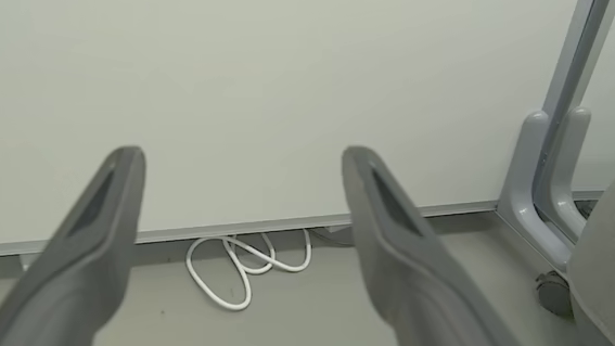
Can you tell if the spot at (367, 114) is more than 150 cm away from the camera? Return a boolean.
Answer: False
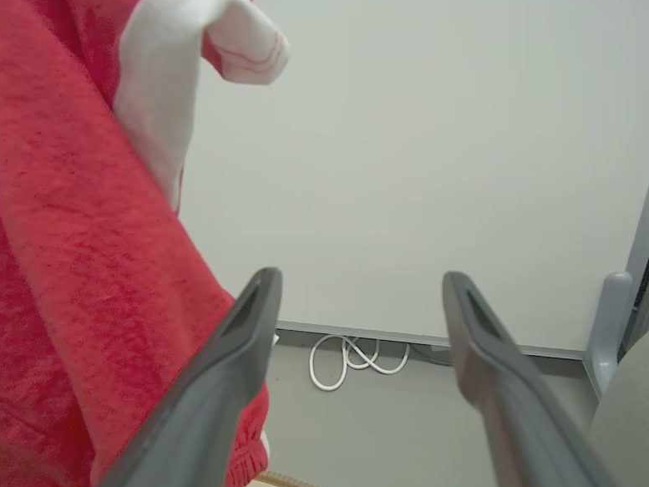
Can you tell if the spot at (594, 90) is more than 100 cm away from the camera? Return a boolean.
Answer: False
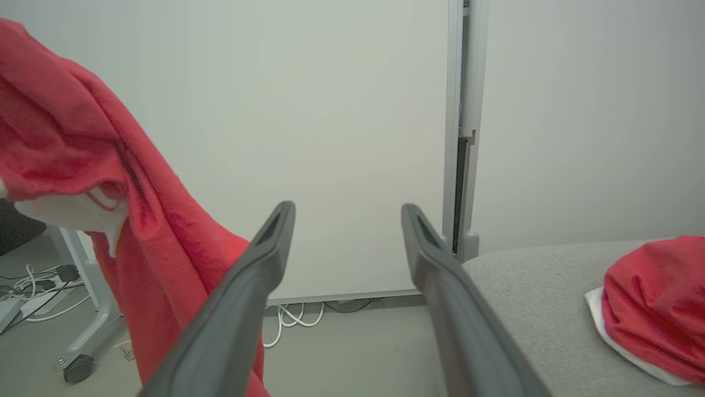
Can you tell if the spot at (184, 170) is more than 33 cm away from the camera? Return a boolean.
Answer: True
